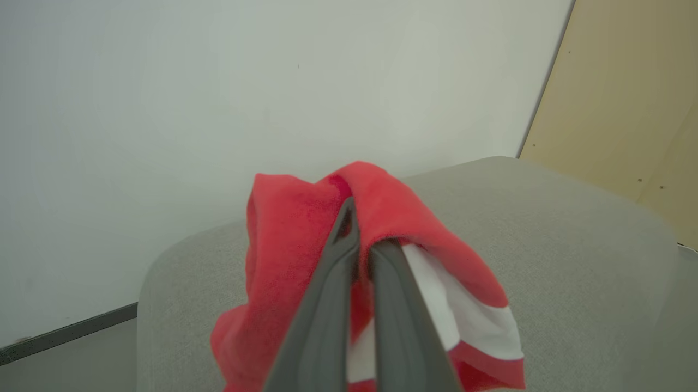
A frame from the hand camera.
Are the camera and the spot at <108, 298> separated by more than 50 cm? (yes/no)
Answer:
yes
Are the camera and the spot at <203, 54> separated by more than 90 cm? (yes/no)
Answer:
no
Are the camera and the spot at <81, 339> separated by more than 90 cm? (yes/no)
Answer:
no
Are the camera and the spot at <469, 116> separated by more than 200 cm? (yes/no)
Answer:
no
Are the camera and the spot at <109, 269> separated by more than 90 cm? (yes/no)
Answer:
no
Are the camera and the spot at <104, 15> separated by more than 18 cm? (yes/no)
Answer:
yes
